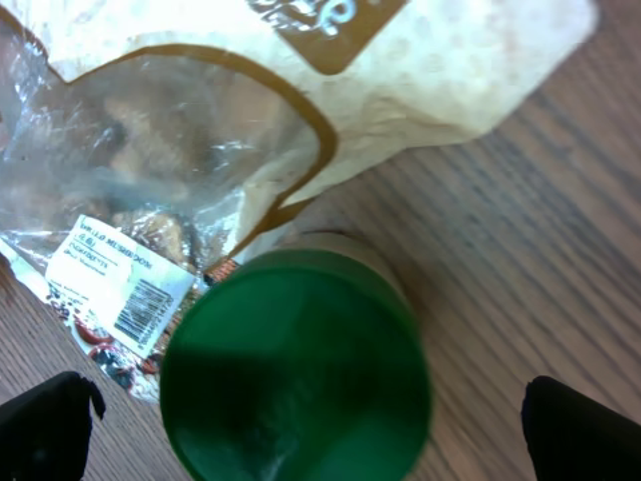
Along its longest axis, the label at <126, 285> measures 1.9 in.
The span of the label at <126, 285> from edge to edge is 1.3 in.
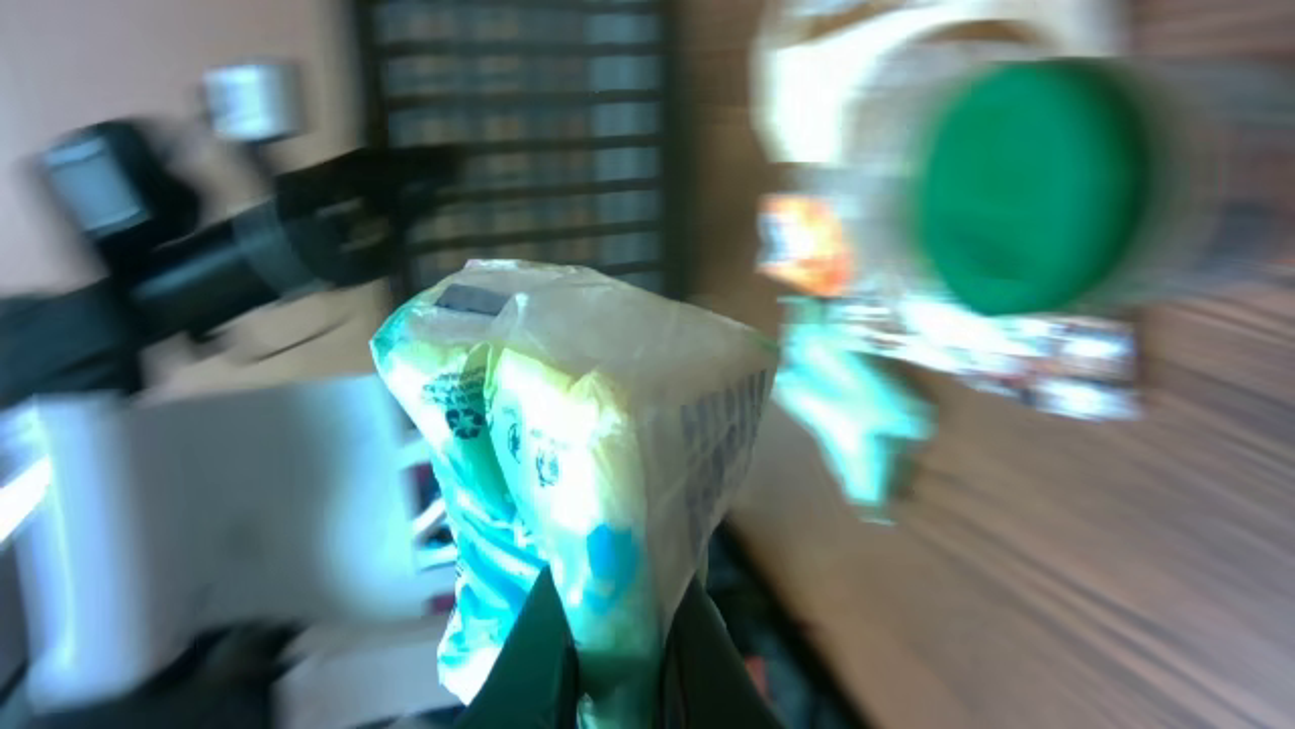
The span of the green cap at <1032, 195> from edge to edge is 2.4 in.
